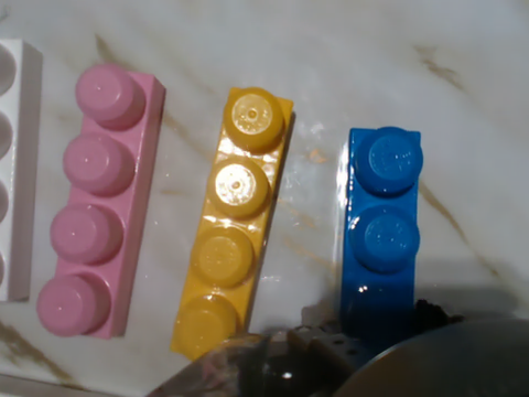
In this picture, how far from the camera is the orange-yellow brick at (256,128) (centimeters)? 22
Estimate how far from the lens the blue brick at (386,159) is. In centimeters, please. 20
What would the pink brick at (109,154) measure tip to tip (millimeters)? 117
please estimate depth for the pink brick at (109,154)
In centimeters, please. 22
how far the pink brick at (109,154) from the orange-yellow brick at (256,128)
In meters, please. 0.07
